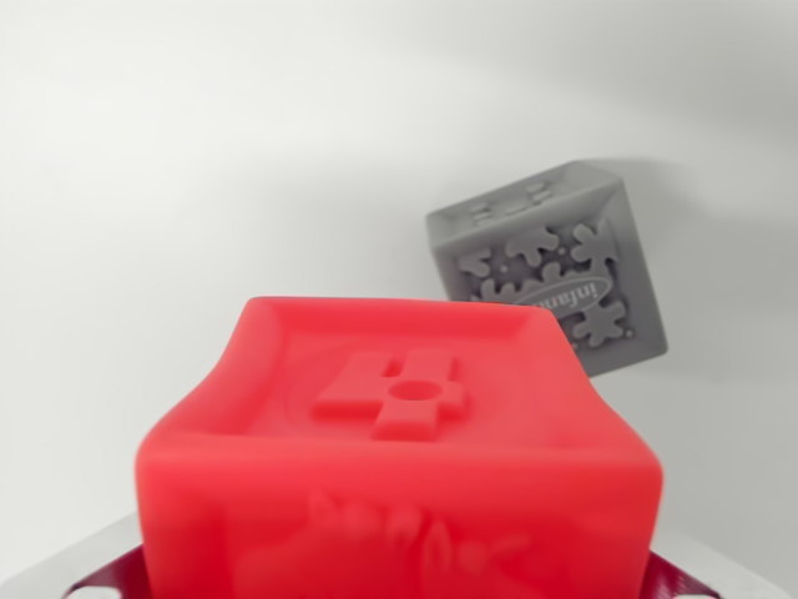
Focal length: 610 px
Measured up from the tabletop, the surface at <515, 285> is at 1.9 inches.
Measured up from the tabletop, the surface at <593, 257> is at 2.0 inches.
